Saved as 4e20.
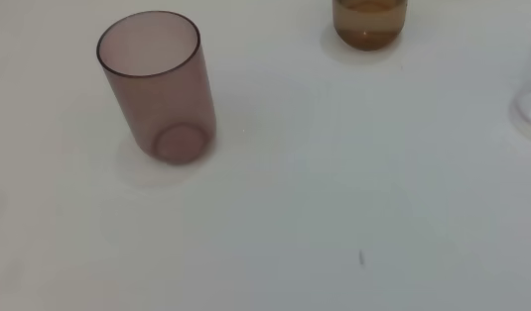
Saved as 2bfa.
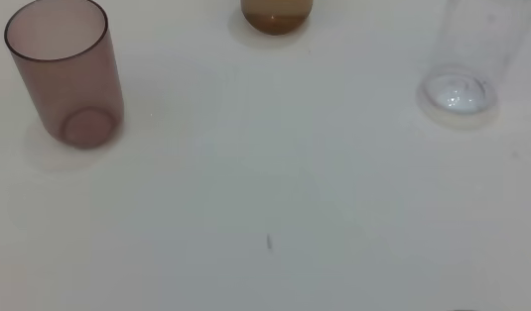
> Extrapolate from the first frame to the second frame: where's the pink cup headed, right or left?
Left
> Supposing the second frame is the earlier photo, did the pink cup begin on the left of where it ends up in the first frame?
Yes
